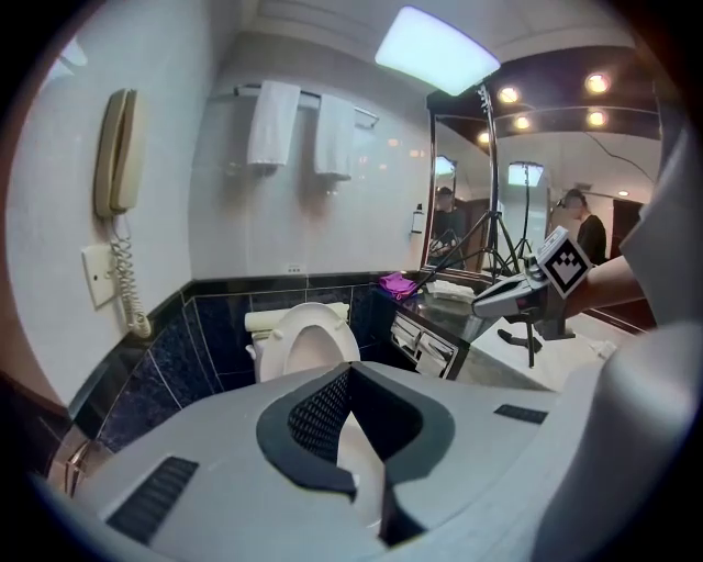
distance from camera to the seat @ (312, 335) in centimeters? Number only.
54.9
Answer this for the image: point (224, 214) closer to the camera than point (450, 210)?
Yes.
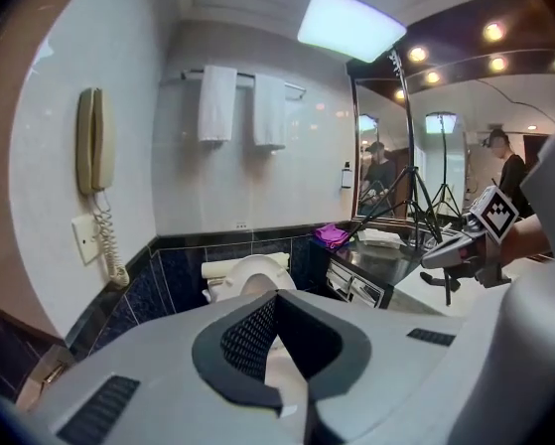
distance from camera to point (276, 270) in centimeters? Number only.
61.9
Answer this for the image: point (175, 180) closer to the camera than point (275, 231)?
Yes.
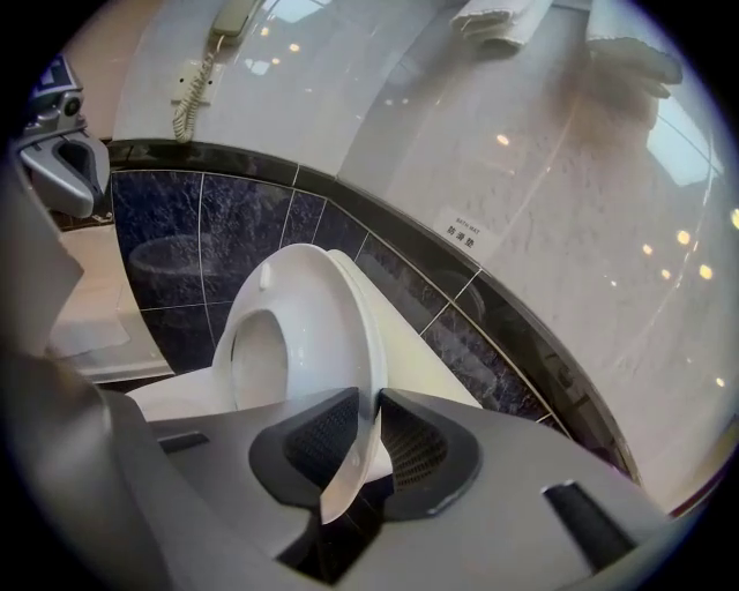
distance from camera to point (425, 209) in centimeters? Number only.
27.1
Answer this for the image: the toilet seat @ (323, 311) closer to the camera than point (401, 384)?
Yes.
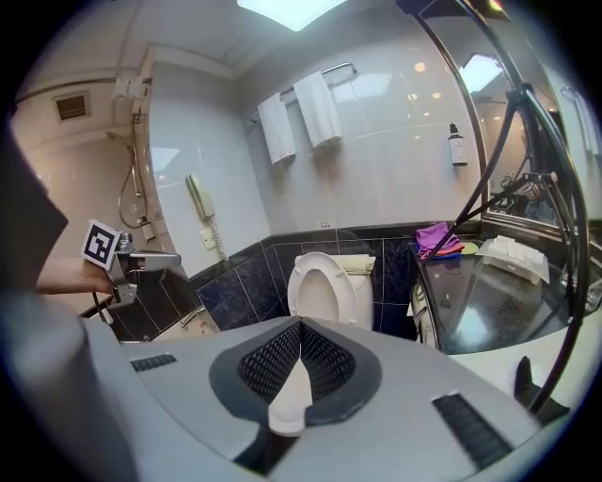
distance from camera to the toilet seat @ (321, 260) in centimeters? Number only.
61.6
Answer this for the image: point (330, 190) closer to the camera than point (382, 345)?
No.
